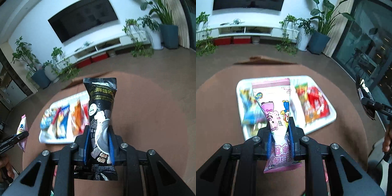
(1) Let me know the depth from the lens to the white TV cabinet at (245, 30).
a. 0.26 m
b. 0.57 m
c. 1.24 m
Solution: c. 1.24 m
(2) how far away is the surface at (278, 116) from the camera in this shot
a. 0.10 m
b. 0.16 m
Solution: a. 0.10 m
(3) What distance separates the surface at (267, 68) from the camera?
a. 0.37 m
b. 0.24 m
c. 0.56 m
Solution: a. 0.37 m
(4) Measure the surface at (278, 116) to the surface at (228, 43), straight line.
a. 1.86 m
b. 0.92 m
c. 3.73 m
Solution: a. 1.86 m
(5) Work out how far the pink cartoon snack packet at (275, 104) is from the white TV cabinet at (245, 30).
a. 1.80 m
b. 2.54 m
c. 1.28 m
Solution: a. 1.80 m
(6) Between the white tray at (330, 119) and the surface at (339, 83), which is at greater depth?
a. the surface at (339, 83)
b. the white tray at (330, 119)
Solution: a. the surface at (339, 83)
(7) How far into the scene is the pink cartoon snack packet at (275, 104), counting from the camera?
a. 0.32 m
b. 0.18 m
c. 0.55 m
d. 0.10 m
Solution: d. 0.10 m
